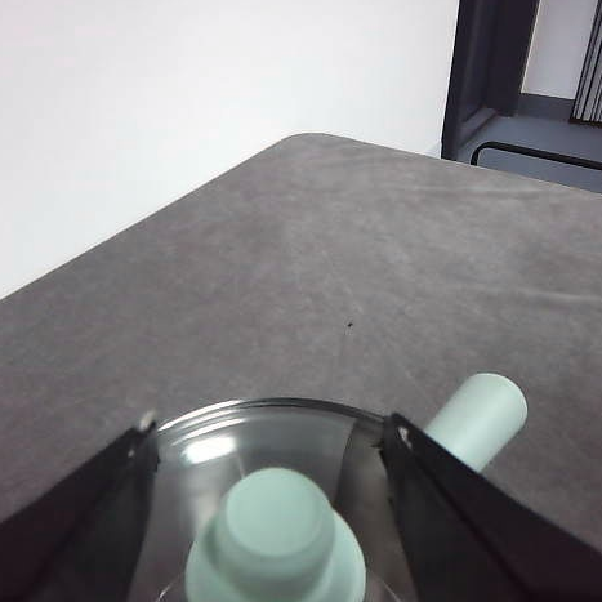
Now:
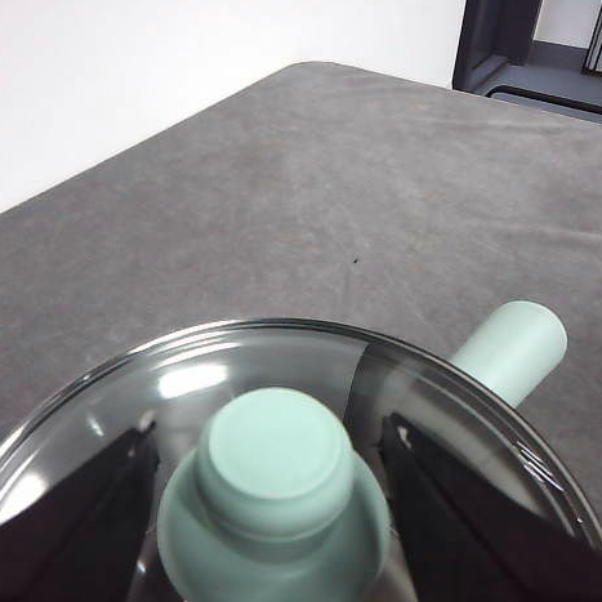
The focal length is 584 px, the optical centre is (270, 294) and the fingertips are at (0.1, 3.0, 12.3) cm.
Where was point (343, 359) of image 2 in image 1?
[335, 432]
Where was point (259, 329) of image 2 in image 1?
[263, 407]
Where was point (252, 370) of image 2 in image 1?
[256, 442]
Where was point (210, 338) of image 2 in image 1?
[223, 416]
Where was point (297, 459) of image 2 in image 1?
[291, 527]
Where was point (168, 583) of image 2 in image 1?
out of view
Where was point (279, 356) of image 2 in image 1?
[279, 429]
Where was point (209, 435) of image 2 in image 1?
[225, 509]
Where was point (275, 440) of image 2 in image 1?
[275, 512]
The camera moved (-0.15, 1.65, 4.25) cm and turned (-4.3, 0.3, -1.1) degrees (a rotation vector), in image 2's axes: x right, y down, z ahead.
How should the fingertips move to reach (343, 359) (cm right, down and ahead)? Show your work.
Same point in image 1: (335, 432)
Lens distortion: small
Without the rotation = (335, 432) rotated by (4.3, -0.3, 1.1) degrees = (329, 388)
Shift in y = 388 - 359 = 29 px
Pixels from centre = 388 - 294 = 94 px
Depth = (focal length × move down - pixels from centre × move ahead) / shift = (584 × 1.65 - 94 × 4.25) / 29 = (963.6 - 399.5) / 29 = 564.1 / 29 = 19.5 cm
Right of the camera = (x - centre x) × depth / focal length = (343 - 270) × 19.5 / 584 = 2.4 cm
Down from the camera = (y - centre y) × depth / focal length = (359 - 294) × 19.5 / 584 = 2.2 cm
Offset = (right, down, depth) - fingertips = (2.4, 2.2, 19.5) - (0.1, 3.0, 12.3) = (2.3, -0.8, 7.2) cm
Between the fingers? no
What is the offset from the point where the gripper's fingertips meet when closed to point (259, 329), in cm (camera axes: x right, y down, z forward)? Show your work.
Same point in image 1: (263, 407)
Lens distortion: small
Without the rotation = (263, 407) rotated by (4.3, -0.3, 1.1) degrees = (258, 362)
Shift in y = 362 - 329 = 33 px
Pixels from centre = 362 - 294 = 68 px
Depth = (focal length × move down - pixels from centre × move ahead) / shift = (584 × 1.65 - 68 × 4.25) / 33 = (963.6 - 289) / 33 = 674.6 / 33 = 20.4 cm
Right of the camera = (x - centre x) × depth / focal length = (259 - 270) × 20.4 / 584 = -0.4 cm
Down from the camera = (y - centre y) × depth / focal length = (329 - 294) × 20.4 / 584 = 1.2 cm
Offset = (right, down, depth) - fingertips = (-0.4, 1.2, 20.4) - (0.1, 3.0, 12.3) = (-0.5, -1.8, 8.1) cm
Between the fingers? no
